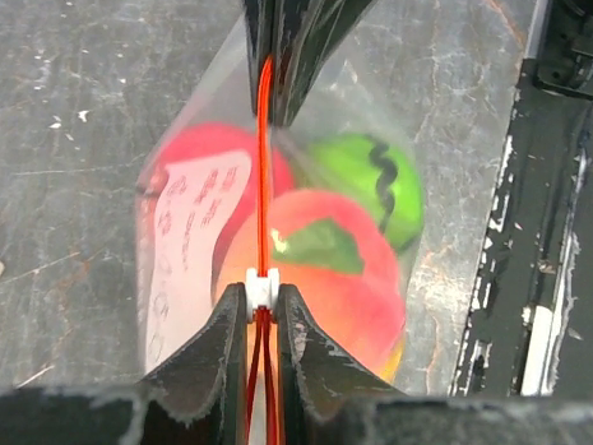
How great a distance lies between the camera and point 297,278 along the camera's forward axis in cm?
17.7

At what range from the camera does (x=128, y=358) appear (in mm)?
367

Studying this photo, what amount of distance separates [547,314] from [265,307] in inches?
12.71

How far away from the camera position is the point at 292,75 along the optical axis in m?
0.165

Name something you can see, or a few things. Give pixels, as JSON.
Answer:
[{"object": "zipper", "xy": [263, 152]}]

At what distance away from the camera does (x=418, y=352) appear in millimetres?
374

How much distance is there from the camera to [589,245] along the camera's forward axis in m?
0.397

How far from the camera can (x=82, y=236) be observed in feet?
1.285

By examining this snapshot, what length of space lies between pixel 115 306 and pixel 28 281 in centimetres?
7.4

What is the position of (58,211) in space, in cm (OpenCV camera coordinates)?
(-19.6, -0.9, 39.7)

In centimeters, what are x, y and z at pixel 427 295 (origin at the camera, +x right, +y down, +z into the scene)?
(10.0, 5.6, 38.6)

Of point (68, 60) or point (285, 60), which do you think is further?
point (68, 60)

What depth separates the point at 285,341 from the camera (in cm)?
10.1

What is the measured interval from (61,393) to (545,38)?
0.496 m

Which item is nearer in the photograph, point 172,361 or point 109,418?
point 109,418

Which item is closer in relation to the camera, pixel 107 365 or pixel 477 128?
pixel 107 365

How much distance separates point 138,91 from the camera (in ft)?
1.403

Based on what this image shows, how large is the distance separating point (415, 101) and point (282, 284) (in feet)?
1.091
